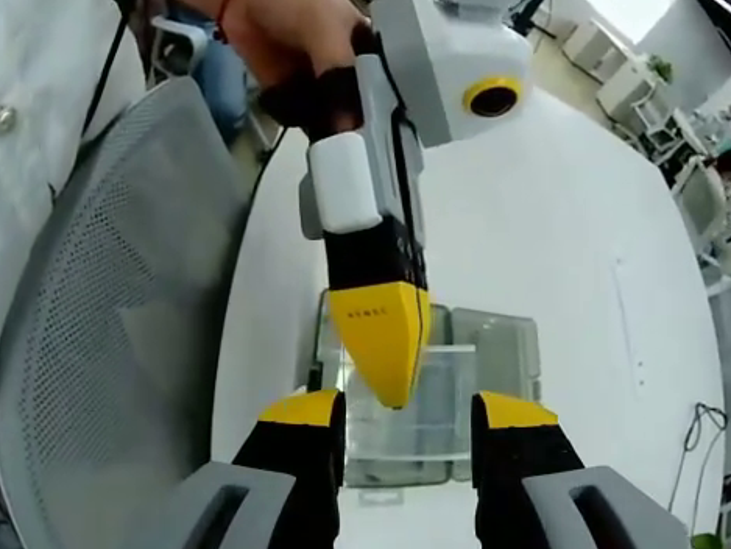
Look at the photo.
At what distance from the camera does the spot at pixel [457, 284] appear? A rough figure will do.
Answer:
36 centimetres or so.
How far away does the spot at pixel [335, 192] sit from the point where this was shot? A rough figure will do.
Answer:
Maybe 10 centimetres.
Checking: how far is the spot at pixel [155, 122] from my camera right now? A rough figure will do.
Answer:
Estimated at 18 centimetres.
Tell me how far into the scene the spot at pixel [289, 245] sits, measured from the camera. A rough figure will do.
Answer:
Close to 32 centimetres.
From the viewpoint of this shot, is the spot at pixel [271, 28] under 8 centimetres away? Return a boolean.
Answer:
False
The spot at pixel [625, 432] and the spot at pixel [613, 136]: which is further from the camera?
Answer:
The spot at pixel [613, 136] is farther.
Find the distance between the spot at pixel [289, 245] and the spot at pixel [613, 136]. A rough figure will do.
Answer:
Estimated: 98 centimetres.
